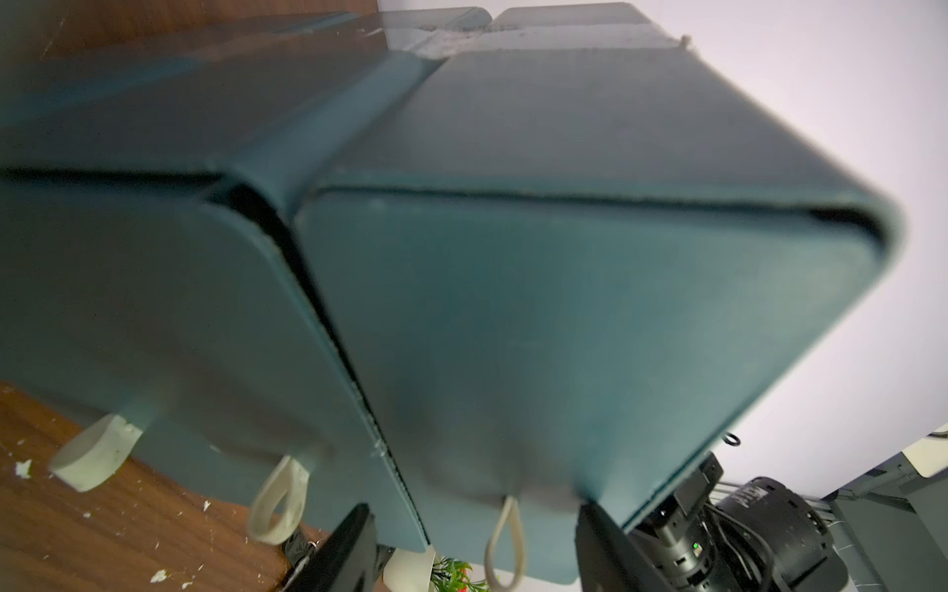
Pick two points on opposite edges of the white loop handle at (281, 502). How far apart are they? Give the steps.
Actual size: about 1.6 cm
Opposite edges: (260, 490), (302, 514)
Apparent size = sqrt((302 - 260)^2 + (514 - 490)^2) = 48 px
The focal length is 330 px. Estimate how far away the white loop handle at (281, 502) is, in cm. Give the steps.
Depth = focal length * actual size / apparent size = 330 * 1.6 / 48 = 11.0 cm
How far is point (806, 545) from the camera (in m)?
0.217
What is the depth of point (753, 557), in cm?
21.9
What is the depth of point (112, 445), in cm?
12.0
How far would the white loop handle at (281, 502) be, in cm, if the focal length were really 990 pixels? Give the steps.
Depth = focal length * actual size / apparent size = 990 * 1.6 / 48 = 33.0 cm
